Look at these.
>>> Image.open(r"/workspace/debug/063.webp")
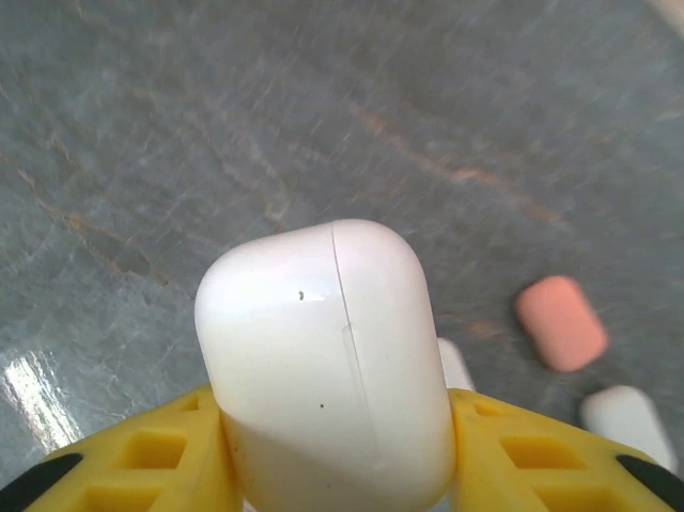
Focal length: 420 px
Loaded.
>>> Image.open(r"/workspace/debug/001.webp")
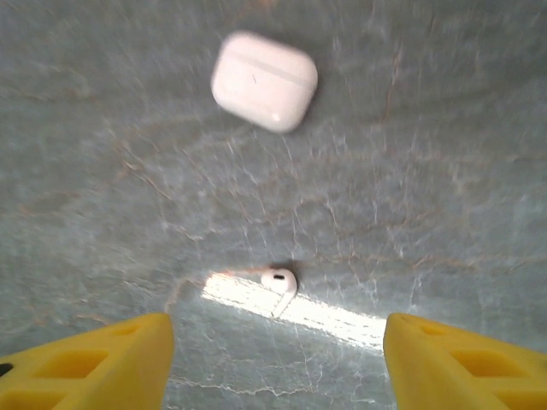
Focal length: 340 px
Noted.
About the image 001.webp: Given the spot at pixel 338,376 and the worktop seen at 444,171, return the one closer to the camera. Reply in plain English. The nearer one is the worktop seen at 444,171.
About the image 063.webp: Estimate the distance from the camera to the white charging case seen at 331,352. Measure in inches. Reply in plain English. 2.8 inches.
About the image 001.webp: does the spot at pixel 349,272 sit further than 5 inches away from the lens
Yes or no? yes
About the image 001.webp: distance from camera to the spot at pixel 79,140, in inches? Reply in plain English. 10.2 inches or so.
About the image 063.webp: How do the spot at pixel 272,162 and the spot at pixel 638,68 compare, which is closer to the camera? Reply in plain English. The spot at pixel 272,162.
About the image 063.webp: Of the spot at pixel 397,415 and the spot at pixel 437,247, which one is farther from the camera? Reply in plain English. My answer is the spot at pixel 437,247.
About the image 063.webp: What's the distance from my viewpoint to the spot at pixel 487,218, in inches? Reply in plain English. I'd say 11.9 inches.
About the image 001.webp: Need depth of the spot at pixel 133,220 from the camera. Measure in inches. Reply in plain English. Approximately 9.8 inches.
